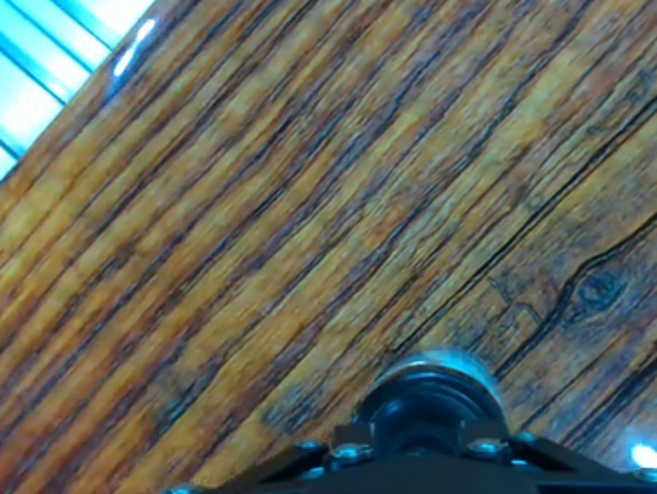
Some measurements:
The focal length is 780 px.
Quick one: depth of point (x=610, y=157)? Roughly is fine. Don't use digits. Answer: Forty centimetres.
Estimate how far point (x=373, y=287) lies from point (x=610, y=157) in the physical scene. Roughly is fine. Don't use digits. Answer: Fourteen centimetres.
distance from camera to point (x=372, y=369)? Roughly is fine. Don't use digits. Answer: Forty-two centimetres.
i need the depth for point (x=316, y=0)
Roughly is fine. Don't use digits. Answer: Forty-three centimetres.
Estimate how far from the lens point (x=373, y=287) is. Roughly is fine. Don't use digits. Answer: Forty-two centimetres.
